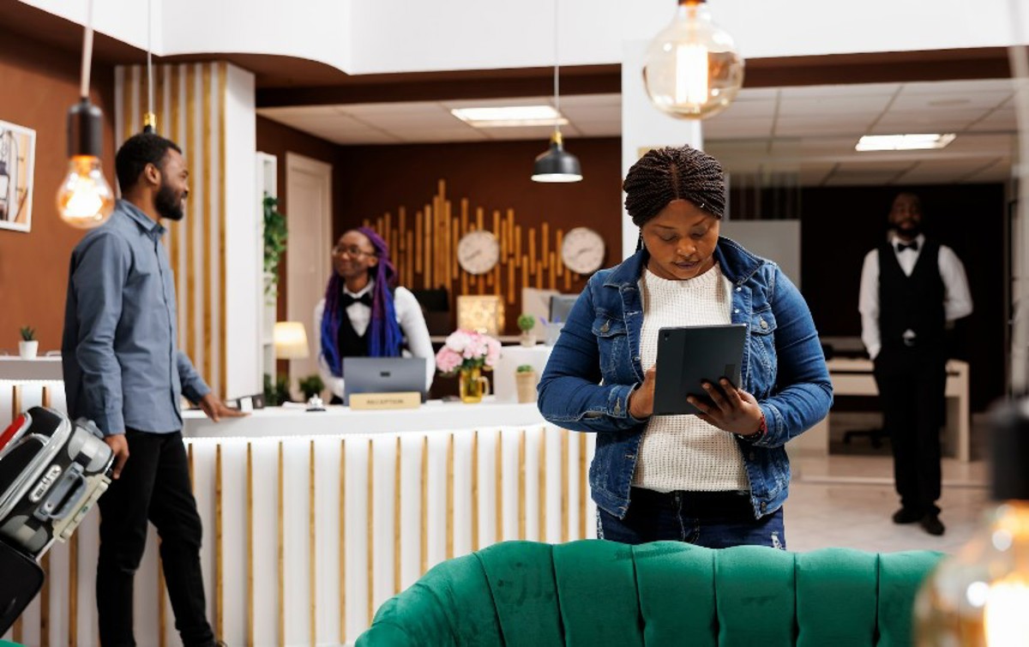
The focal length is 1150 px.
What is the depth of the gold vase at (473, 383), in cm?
494.5
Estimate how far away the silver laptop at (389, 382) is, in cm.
475.8
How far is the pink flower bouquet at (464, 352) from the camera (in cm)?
493.4
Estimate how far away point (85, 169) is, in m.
1.854
